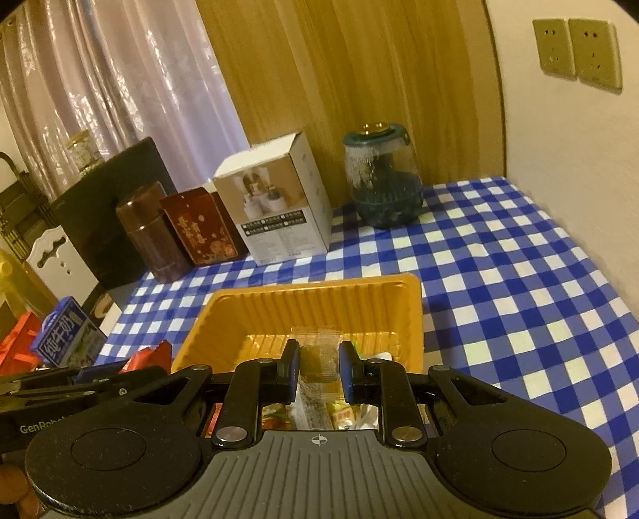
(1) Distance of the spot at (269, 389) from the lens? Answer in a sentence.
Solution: The distance from the camera to the spot at (269, 389) is 8.9 cm.
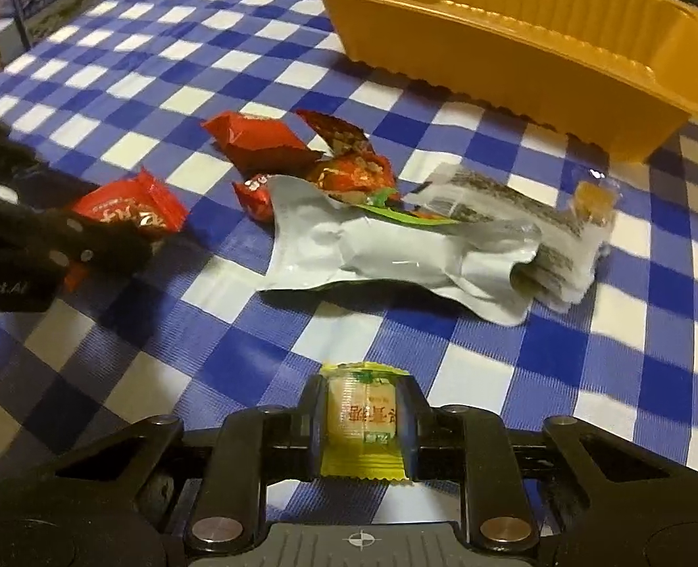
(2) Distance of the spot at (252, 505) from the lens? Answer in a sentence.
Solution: The distance from the camera to the spot at (252, 505) is 6.4 cm.
